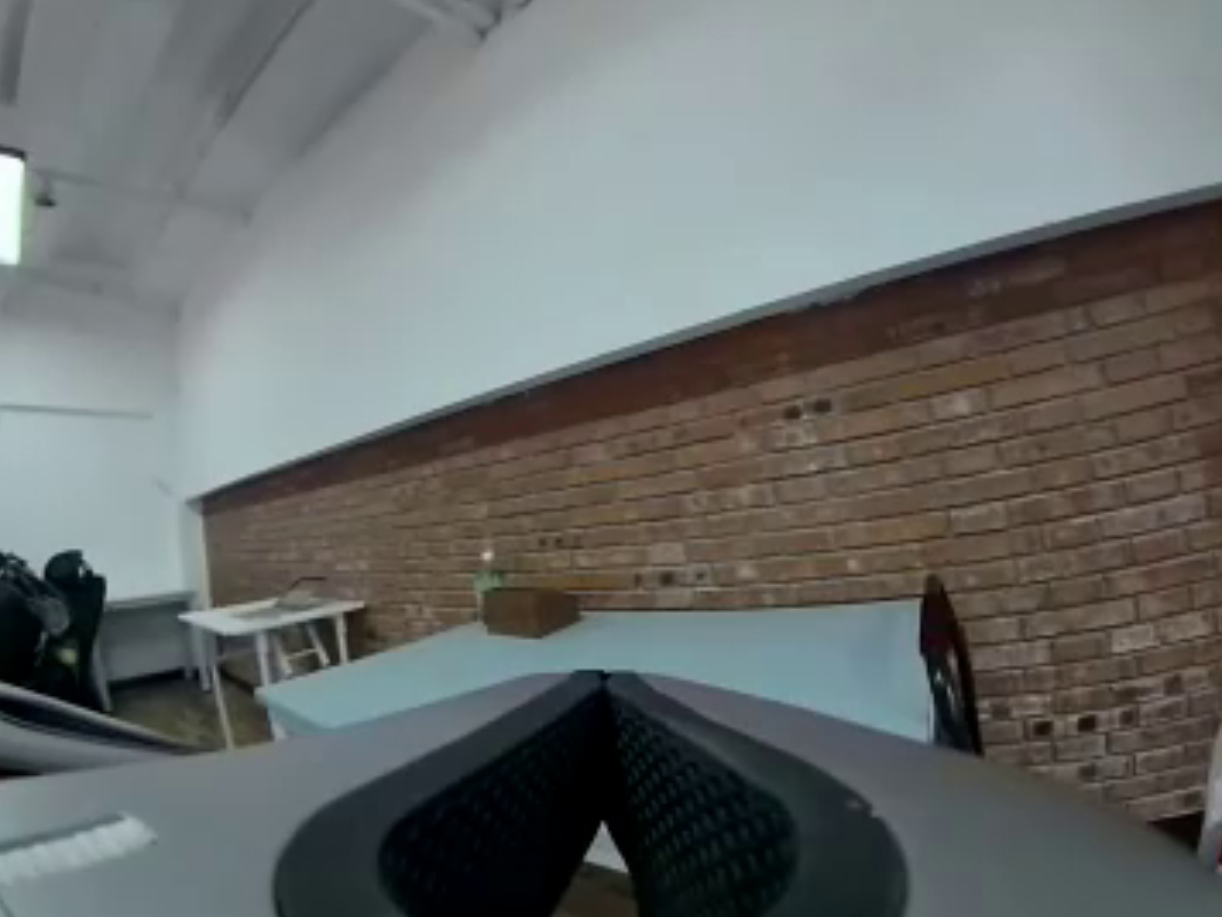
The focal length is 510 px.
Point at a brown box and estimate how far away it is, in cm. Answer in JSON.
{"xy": [523, 613], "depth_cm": 120.9}
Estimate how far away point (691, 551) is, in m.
1.255
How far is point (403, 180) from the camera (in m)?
1.807
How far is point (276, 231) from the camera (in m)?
2.515
